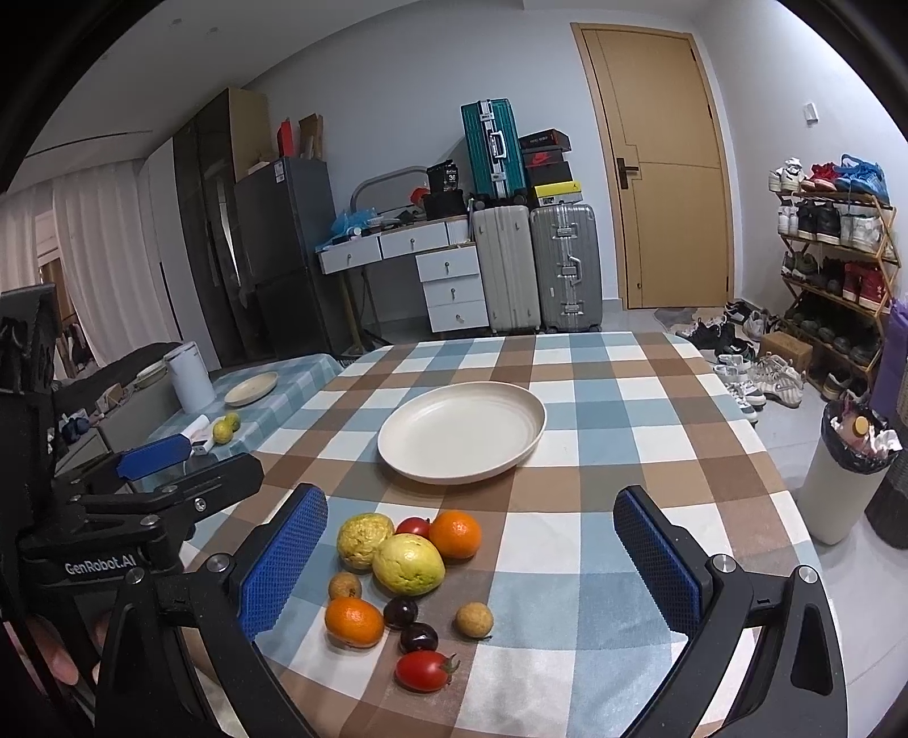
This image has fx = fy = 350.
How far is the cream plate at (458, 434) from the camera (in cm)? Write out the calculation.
Real size ~ 19.7 cm
Opposite edges: (378, 447), (545, 419)
Size in the image = sqrt((545 - 378)**2 + (447 - 419)**2) = 169 px
Depth = focal length * real size / size in the image = 350 * 19.7 / 169 = 40.8 cm
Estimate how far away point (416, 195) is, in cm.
194.4
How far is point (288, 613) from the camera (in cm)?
22.1
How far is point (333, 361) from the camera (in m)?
1.180
